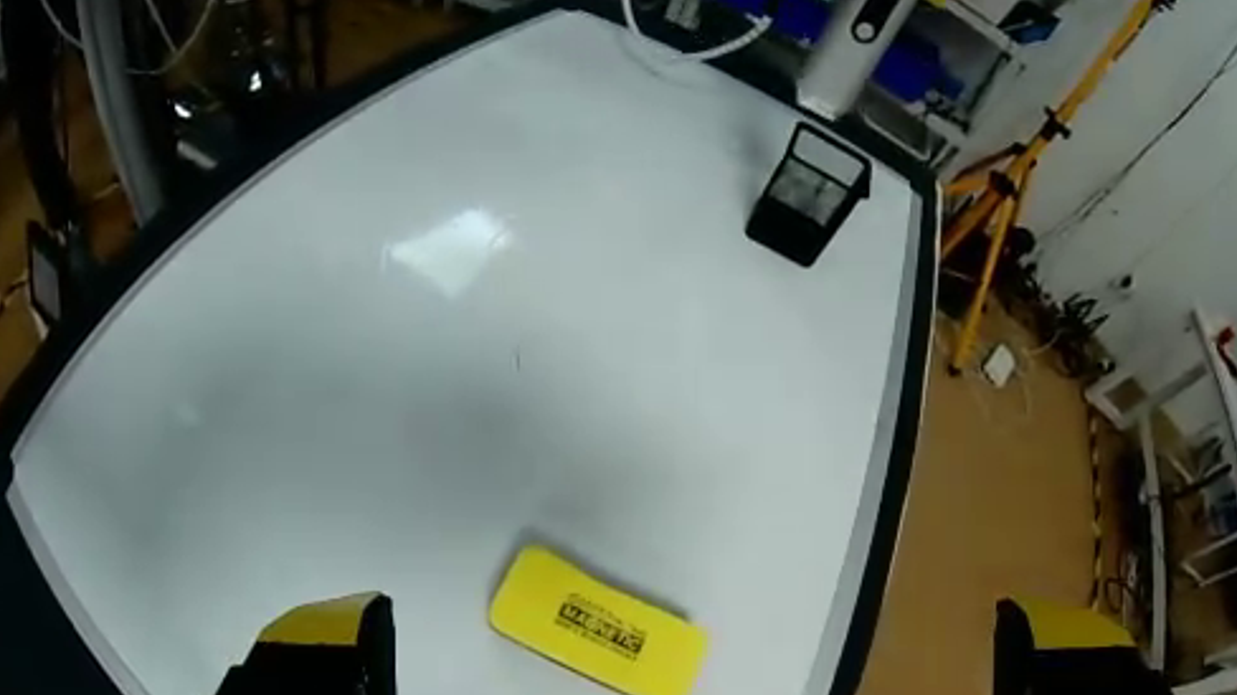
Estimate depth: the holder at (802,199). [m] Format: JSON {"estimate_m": 0.437}
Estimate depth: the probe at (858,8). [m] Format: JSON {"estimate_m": 0.307}
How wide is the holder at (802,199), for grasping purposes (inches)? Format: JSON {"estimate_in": 2.8}
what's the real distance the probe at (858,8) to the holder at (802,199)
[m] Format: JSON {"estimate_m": 0.174}
